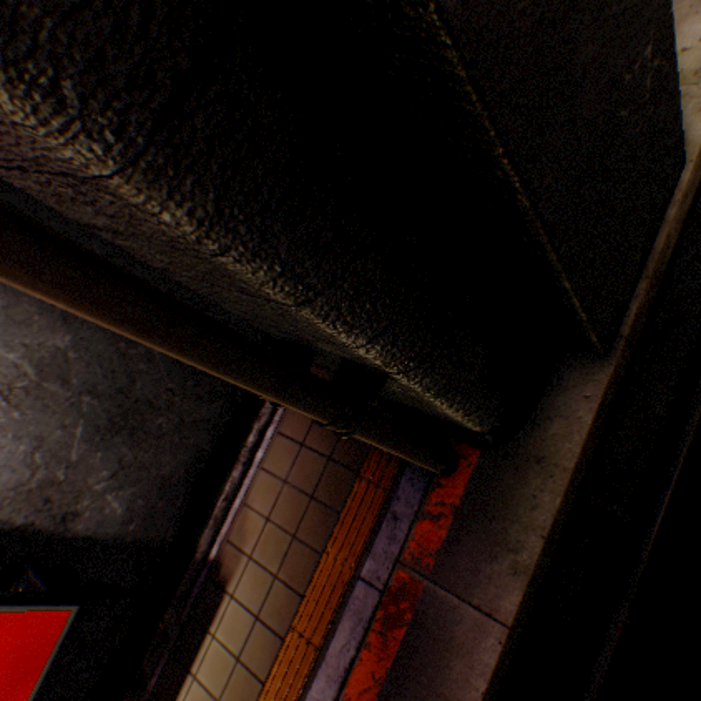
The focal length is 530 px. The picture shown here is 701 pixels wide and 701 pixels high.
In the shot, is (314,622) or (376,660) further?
(314,622)

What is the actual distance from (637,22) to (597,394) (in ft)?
6.69

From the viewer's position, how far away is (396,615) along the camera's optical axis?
3.56 meters

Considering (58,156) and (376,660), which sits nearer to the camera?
(58,156)

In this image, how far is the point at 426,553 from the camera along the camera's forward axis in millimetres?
3605

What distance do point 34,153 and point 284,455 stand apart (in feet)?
11.2

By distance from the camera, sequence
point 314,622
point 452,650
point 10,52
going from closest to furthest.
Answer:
point 10,52, point 452,650, point 314,622

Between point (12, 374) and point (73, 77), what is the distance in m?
2.71

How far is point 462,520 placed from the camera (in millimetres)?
3547

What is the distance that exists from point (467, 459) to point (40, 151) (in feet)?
9.90

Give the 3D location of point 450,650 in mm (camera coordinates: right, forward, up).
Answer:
(657, 3260, -1942)

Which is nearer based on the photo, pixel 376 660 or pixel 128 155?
pixel 128 155

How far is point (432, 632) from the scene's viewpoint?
11.1 feet

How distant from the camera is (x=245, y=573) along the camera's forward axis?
4.43 m

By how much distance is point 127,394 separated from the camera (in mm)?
4028

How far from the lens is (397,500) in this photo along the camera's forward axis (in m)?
3.87

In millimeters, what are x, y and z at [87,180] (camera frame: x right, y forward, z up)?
(-754, 1657, 486)

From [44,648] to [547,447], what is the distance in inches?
133

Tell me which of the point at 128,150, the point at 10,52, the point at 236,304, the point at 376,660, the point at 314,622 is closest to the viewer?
the point at 10,52

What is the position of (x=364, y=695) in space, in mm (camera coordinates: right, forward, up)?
(107, 3471, -2354)

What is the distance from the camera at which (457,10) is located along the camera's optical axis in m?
1.54

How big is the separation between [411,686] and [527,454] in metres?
1.70

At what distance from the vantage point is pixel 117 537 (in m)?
4.21
